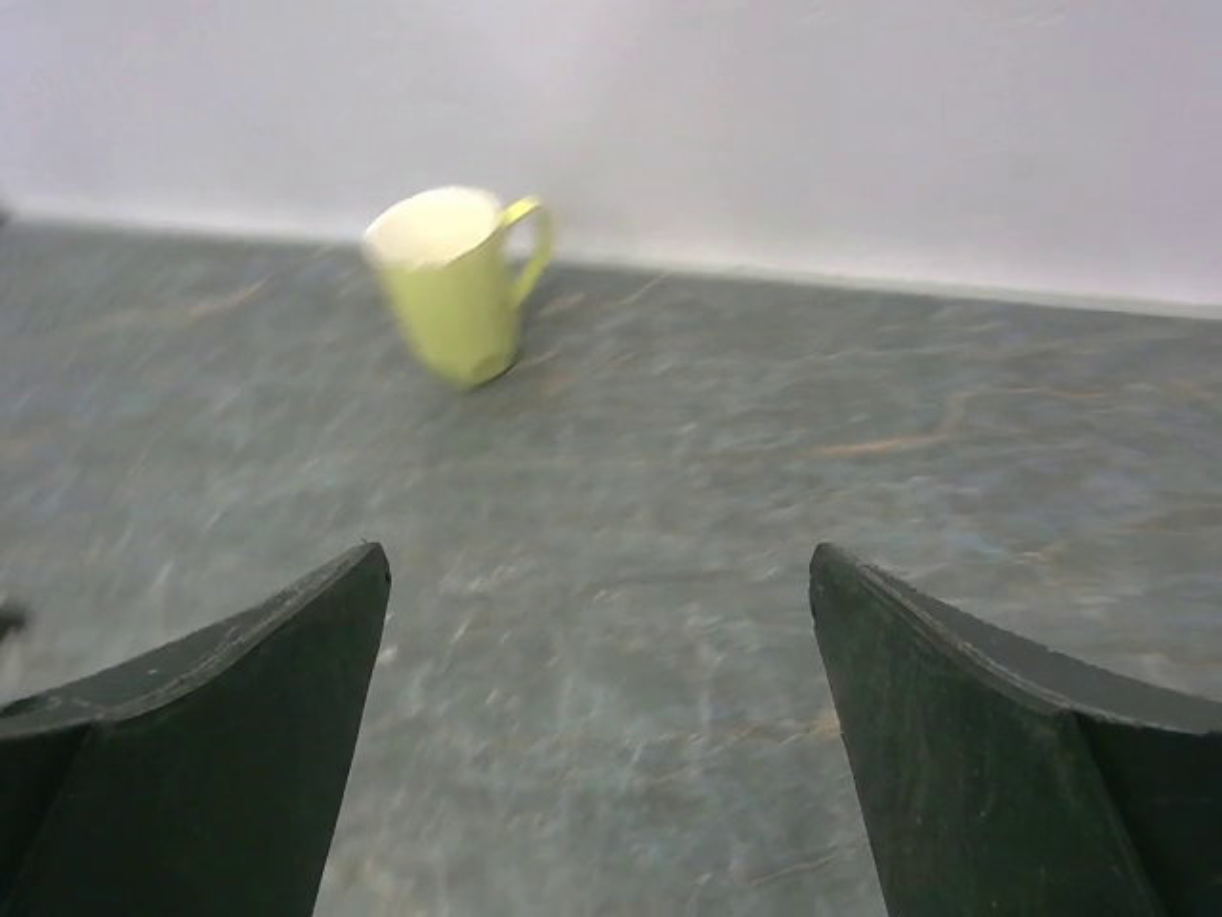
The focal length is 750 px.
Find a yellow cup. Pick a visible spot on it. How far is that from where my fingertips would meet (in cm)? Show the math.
Where the fingertips would meet: pixel (597, 564), depth ≈ 14.9 cm
Yellow cup: pixel (434, 249), depth ≈ 45.9 cm
Ahead = object depth − fingertip depth = 45.9 − 14.9 = 31.0 cm
Right of the fingertips ≈ -10.5 cm
Down from the fingertips ≈ -15.1 cm
Total distance = √(ahead² + right² + down²) = √(31.0² + (-10.5)² + (-15.1)²) = 36.0 cm
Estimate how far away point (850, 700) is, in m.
0.126
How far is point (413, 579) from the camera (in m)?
0.426
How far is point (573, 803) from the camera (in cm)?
34.1
